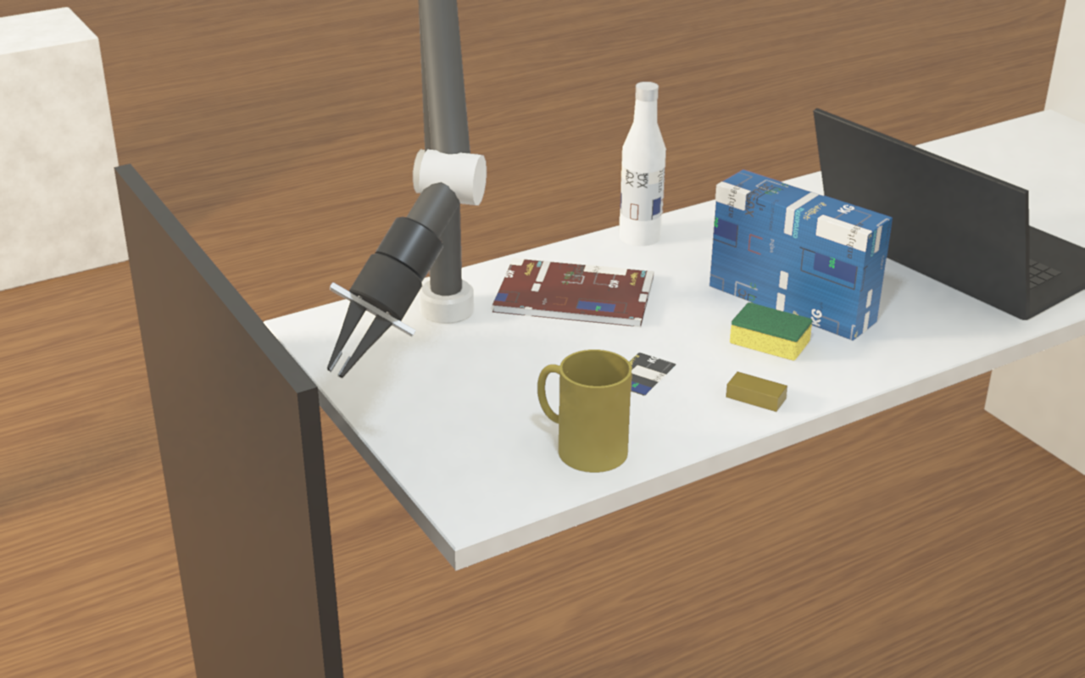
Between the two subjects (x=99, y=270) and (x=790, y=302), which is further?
(x=99, y=270)

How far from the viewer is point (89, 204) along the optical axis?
3.24 metres

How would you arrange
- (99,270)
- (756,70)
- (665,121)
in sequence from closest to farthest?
(99,270)
(665,121)
(756,70)

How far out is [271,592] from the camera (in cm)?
154.4

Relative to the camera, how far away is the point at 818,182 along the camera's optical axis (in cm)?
223.7

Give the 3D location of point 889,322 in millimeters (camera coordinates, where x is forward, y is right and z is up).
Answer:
(1868, 454, 22)

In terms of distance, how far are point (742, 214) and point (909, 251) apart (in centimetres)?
27.3

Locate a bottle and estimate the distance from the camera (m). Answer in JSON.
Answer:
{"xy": [642, 173], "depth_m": 1.990}

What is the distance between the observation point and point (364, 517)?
8.319 feet

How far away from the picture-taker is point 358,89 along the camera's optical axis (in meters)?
4.30

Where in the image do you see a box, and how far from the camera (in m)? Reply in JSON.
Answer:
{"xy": [799, 252], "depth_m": 1.826}

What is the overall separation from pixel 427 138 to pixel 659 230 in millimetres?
444

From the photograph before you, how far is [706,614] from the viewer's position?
2.33 meters

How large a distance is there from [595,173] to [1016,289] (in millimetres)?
2036

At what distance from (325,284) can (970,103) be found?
2091 mm

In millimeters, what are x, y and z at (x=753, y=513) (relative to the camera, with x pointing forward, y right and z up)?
(2553, 378, -311)

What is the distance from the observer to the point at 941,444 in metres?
2.74

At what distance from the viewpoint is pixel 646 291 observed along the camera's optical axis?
6.273 ft

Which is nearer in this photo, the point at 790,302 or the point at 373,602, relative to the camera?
the point at 790,302
